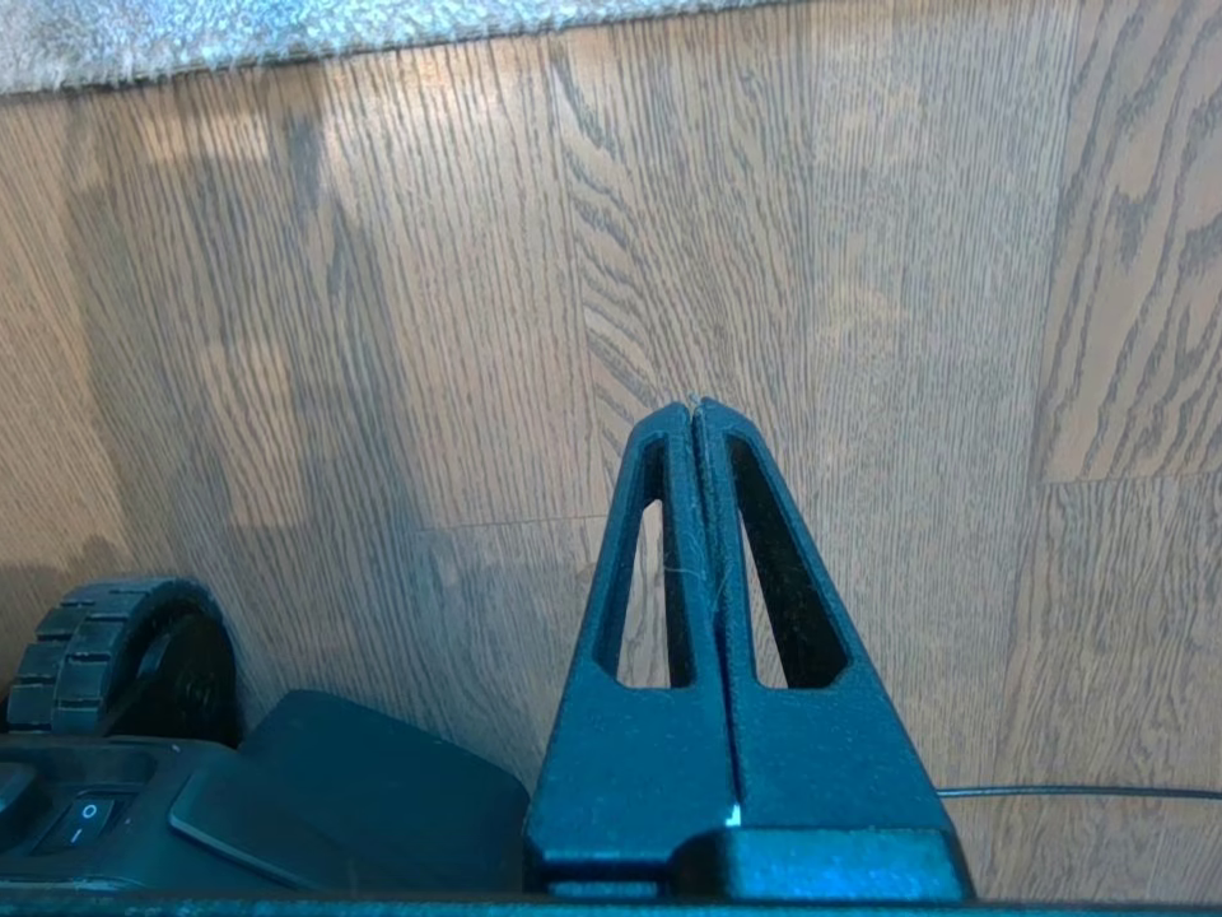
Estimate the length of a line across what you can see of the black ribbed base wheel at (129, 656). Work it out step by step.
Physical size: about 12.3 cm
Endpoints: (26, 650), (233, 663)
Apparent size = sqrt((233 - 26)^2 + (663 - 650)^2) = 207 px
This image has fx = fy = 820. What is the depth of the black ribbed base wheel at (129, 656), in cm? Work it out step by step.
Depth = focal length * physical size / apparent size = 820 * 12.3 / 207 = 48.7 cm
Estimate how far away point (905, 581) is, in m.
0.51
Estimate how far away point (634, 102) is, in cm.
40.5
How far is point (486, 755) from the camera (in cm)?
59.0
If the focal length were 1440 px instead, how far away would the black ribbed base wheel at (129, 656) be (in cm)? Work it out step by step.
Depth = focal length * physical size / apparent size = 1440 * 12.3 / 207 = 85.6 cm
